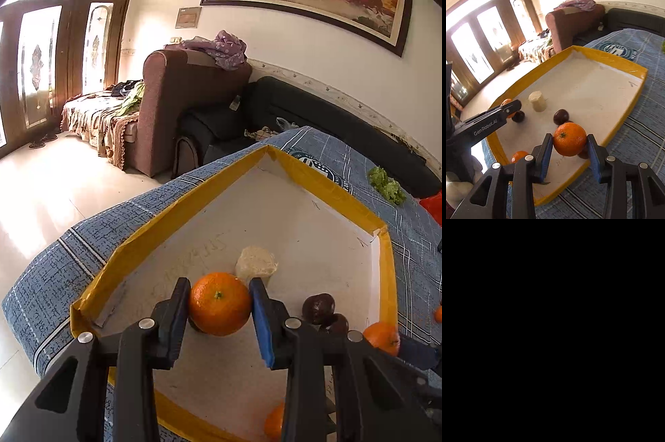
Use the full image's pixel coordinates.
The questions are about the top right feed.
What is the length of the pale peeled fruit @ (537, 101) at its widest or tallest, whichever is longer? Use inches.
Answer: 1.7 inches.
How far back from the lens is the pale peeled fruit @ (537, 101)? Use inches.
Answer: 8.1 inches.
